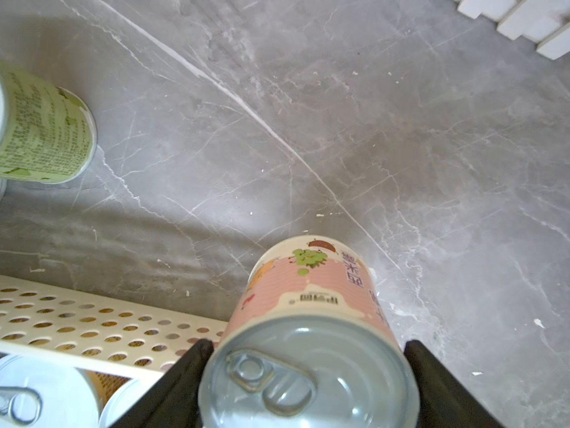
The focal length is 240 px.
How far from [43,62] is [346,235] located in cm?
28.7

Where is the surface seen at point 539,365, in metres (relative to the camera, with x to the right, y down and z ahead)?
(0.226, 0.125, 0.193)

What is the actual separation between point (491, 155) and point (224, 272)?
0.247 metres

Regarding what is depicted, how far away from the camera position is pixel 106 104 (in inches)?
8.48

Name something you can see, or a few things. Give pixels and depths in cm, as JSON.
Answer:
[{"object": "pink-label can", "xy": [310, 293], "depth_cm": 7.7}]

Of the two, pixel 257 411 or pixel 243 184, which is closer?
pixel 257 411

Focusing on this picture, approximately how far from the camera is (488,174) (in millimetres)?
193

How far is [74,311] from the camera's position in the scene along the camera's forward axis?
18.3cm

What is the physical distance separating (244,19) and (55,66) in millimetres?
162

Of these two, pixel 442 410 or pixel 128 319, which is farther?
pixel 128 319

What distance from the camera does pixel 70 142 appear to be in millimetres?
195

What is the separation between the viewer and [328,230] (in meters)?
0.204

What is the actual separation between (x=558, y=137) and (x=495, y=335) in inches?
6.65

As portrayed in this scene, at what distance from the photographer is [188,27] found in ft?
0.685

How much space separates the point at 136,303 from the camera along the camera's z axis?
0.692 feet

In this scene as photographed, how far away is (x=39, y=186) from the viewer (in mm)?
222

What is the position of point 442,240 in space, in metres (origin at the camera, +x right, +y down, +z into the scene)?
(0.137, 0.021, 0.197)
